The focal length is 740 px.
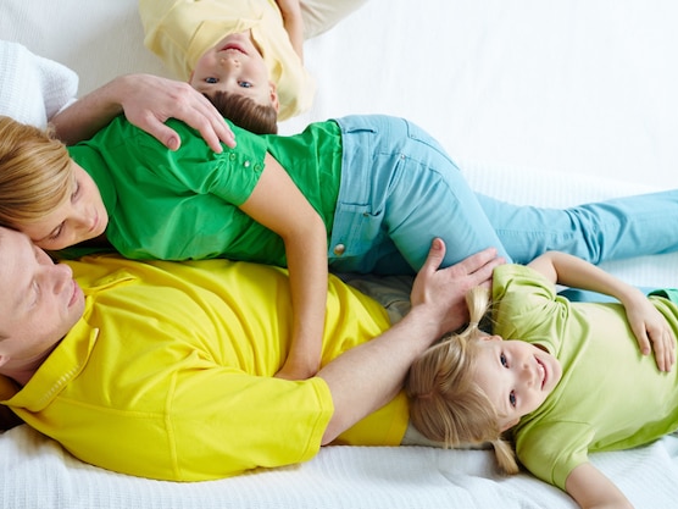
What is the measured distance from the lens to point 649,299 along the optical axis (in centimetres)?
151

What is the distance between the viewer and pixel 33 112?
129 cm

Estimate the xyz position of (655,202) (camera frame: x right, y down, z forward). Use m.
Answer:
(0.70, -0.12, 1.64)

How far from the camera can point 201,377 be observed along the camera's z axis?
43.6 inches

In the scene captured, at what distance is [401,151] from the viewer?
54.4 inches

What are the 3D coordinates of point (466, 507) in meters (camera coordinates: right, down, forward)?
(0.20, 0.39, 1.14)

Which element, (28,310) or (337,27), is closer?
(28,310)

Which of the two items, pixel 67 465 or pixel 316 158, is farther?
pixel 316 158

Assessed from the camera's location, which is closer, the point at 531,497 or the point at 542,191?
the point at 531,497

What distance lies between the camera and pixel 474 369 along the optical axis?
1257 mm

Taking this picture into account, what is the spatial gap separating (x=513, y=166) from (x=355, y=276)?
0.48 m

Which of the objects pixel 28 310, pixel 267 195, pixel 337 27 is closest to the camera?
pixel 28 310

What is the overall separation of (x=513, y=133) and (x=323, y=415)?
3.74 feet

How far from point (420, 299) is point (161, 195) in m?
0.51

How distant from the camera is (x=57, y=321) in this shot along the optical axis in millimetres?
1094

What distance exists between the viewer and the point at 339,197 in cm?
135

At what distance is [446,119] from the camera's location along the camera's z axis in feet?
6.50

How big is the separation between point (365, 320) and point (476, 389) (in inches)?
10.3

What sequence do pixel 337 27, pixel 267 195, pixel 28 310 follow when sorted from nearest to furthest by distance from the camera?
pixel 28 310 < pixel 267 195 < pixel 337 27

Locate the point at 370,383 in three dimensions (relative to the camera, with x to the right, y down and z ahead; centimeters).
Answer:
(5, 22, 124)

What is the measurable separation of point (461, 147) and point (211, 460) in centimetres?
115

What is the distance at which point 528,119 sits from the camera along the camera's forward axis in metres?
2.01

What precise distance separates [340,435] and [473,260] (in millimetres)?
409
